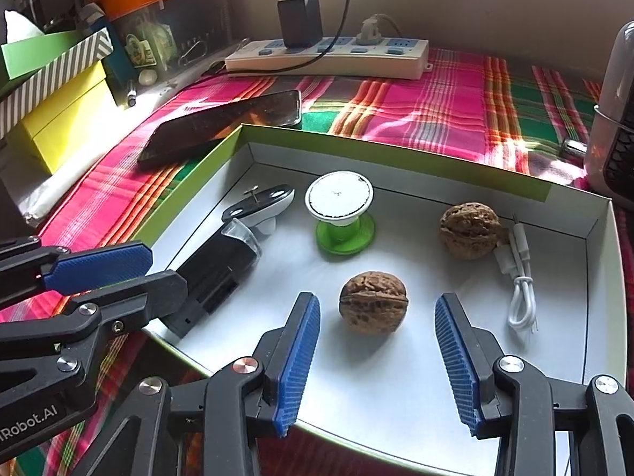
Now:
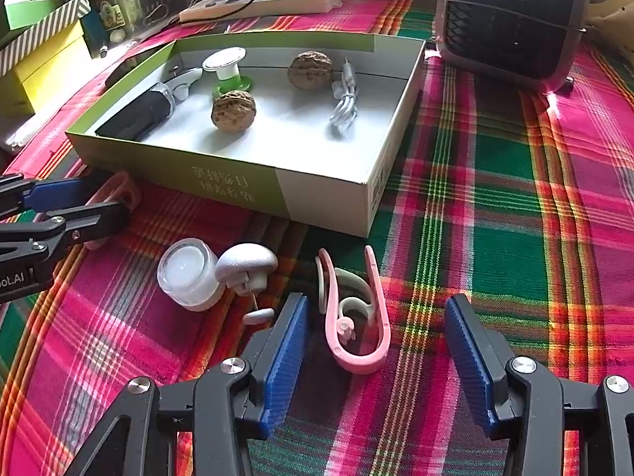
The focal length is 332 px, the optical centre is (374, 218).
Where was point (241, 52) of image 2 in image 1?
[366, 190]
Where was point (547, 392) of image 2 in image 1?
on the gripper
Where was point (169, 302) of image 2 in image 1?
out of view
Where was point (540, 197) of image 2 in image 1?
out of view
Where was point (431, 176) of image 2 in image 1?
hidden
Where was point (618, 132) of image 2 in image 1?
out of view
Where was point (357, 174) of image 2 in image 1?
hidden
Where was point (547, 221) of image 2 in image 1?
out of view
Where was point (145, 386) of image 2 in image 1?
on the gripper
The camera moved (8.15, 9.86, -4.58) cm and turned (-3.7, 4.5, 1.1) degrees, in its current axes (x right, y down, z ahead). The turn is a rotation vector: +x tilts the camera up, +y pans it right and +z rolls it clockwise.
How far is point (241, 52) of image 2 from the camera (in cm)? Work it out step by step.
Same point in image 1: (366, 190)
Lens distortion: too large to triangulate
Depth by eye ≈ 21.0 cm
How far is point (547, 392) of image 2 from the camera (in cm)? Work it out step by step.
Same point in image 1: it moves with the camera, so can't triangulate
Depth by eye ≈ 6.2 cm
